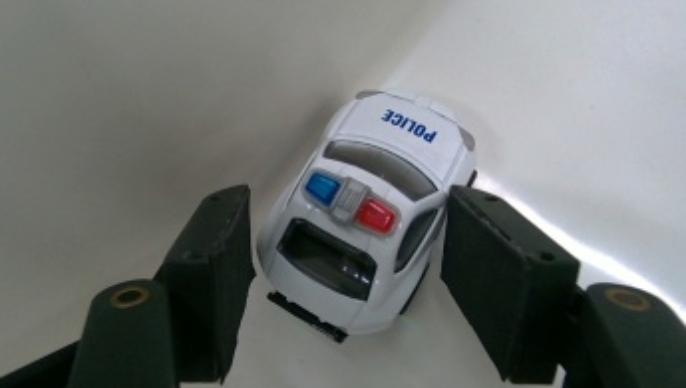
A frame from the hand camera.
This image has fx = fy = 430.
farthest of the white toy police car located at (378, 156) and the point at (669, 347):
The white toy police car located at (378, 156).
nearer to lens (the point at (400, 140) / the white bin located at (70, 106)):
The white bin located at (70, 106).
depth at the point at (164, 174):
91 mm.
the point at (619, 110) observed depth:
123 mm.
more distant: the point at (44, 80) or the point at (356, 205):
The point at (356, 205).
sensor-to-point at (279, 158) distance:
124 mm.
